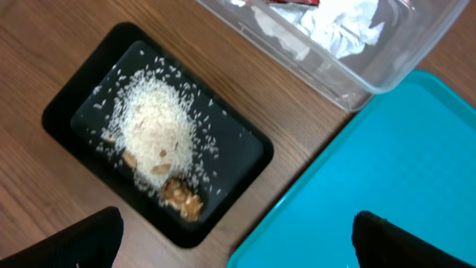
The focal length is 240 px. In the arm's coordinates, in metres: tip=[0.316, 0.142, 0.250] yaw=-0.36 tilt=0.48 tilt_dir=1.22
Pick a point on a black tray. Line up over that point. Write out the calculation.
Black tray: pixel (71, 116)
Where the gripper would land: (239, 163)
Error right in the picture: about -0.247 m
Error up in the picture: about 0.065 m
Picture right, in the arm's axes = (cos(yaw), sin(yaw)) = (cos(-0.36), sin(-0.36)) = (0.936, -0.352)
Picture up, in the arm's axes = (-sin(yaw), cos(yaw)) = (0.352, 0.936)
Move = error right * picture right + error up * picture up = -0.247 * (0.936, -0.352) + 0.065 * (0.352, 0.936) = (-0.208, 0.148) m
New position = tip + move = (0.316, 0.142) + (-0.208, 0.148) = (0.108, 0.290) m
Distance to move = sqrt((-0.208)^2 + 0.148^2) = 0.255 m
Lined up to begin with (within 0.02 m)? 0.255 >= 0.02, so no
